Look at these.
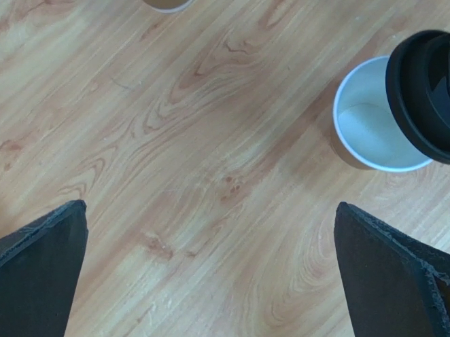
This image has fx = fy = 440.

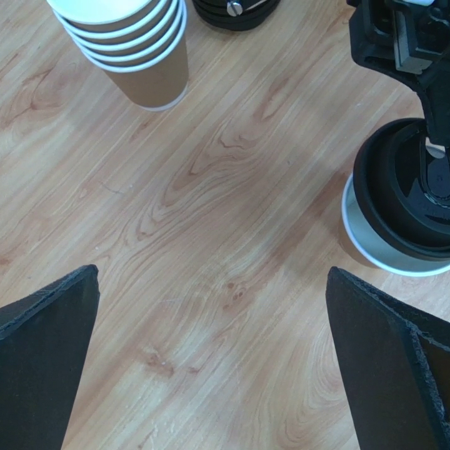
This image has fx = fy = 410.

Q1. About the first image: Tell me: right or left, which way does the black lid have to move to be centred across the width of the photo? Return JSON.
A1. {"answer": "left"}

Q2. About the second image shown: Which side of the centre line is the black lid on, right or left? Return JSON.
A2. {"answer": "right"}

